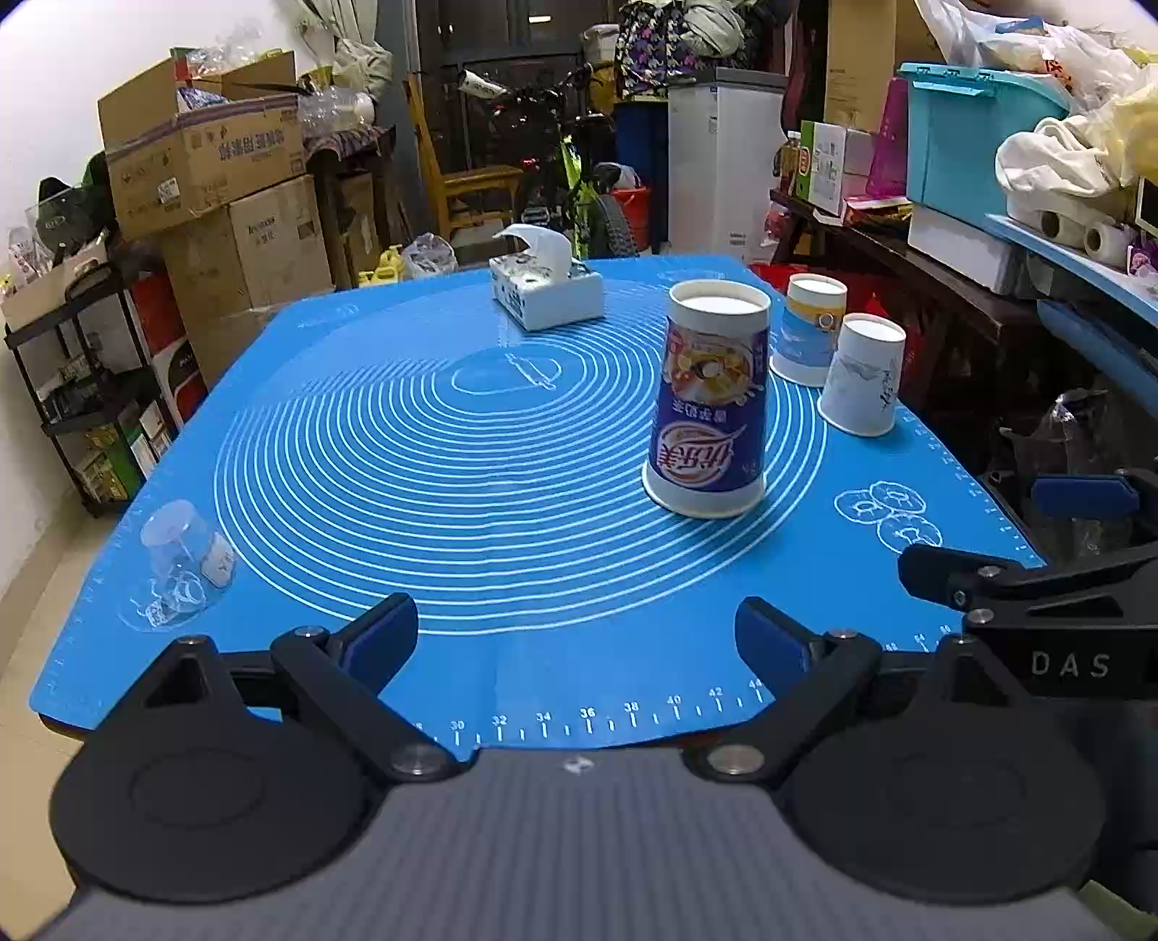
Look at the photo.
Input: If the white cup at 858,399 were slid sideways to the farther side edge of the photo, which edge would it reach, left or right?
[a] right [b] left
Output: b
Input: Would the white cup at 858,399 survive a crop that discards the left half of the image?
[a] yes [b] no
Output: a
